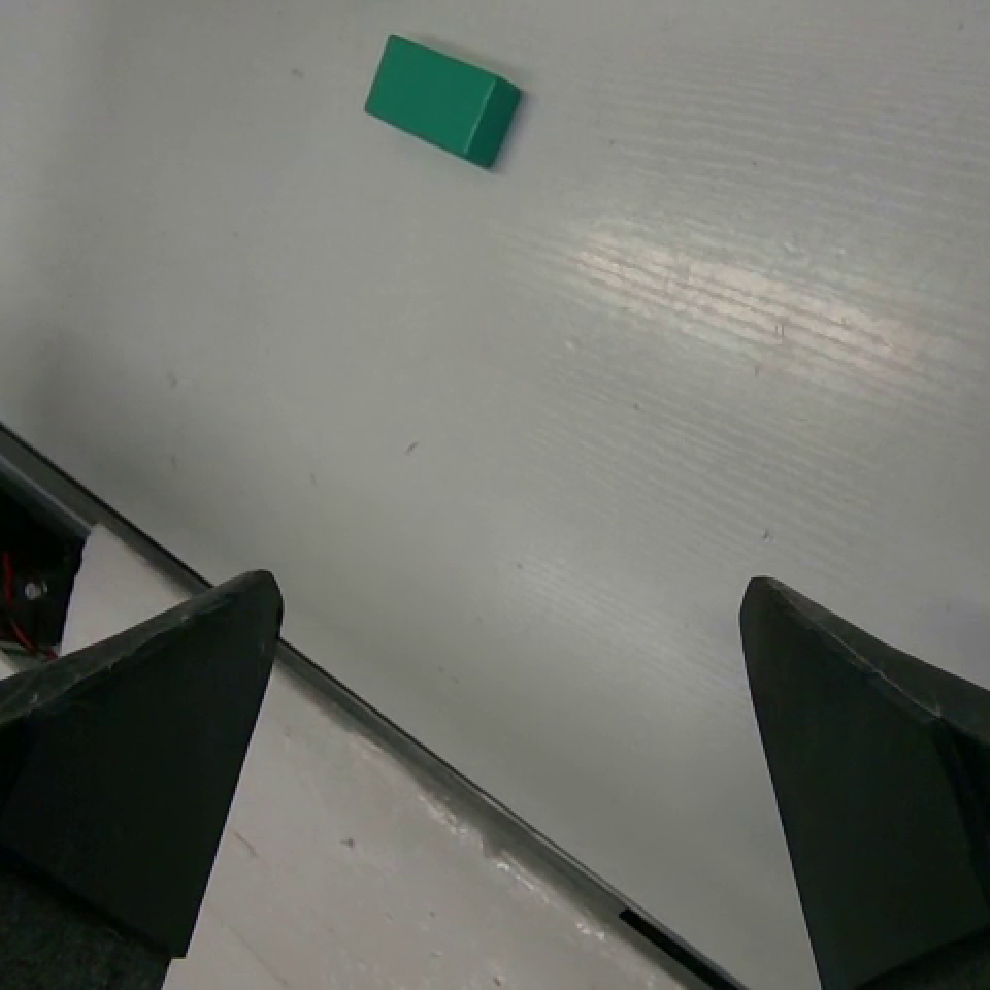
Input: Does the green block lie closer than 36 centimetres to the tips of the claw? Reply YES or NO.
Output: YES
